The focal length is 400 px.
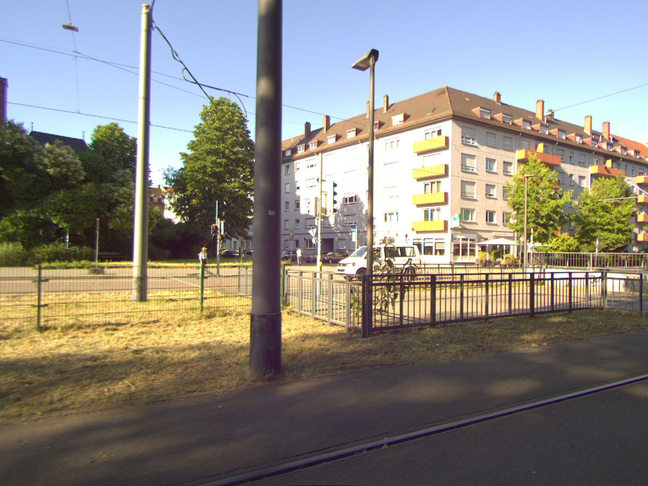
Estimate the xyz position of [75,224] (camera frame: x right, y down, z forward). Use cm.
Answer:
(-1838, -132, 2948)

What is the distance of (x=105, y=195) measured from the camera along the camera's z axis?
102 ft

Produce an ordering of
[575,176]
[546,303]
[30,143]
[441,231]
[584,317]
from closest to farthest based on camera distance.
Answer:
[584,317]
[546,303]
[30,143]
[441,231]
[575,176]

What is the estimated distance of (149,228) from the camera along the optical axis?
3901 centimetres

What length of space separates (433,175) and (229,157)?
2179 centimetres

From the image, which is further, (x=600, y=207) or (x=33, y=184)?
(x=600, y=207)

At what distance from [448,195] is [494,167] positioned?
8.28 meters

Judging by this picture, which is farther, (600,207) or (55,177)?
(600,207)

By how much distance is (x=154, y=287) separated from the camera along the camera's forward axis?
10349mm

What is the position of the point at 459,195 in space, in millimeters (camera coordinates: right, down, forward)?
(14678, -4929, 43334)

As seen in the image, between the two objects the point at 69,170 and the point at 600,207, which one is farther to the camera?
the point at 600,207

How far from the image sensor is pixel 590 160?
186ft

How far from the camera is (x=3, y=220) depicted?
26.5 metres

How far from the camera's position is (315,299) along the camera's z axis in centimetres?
845

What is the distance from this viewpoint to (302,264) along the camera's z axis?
321 inches

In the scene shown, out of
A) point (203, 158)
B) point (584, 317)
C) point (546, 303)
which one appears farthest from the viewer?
point (203, 158)

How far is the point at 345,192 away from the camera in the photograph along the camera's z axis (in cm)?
5438

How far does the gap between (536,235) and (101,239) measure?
36788 millimetres

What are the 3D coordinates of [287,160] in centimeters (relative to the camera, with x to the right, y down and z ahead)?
(-584, -1286, 6473)

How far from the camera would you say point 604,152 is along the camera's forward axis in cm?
5719

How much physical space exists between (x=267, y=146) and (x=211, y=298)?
442 cm

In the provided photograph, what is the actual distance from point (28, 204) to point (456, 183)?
1509 inches

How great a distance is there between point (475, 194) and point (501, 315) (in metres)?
40.6
